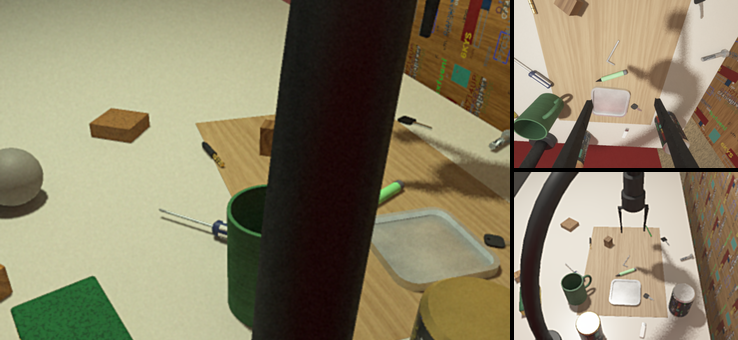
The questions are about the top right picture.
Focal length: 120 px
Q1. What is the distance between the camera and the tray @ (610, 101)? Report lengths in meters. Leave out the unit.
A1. 0.369

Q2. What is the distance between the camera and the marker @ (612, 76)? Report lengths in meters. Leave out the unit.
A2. 0.314

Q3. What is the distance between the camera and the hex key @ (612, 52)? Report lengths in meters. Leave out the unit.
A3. 0.290

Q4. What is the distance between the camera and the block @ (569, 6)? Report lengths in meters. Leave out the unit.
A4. 0.207

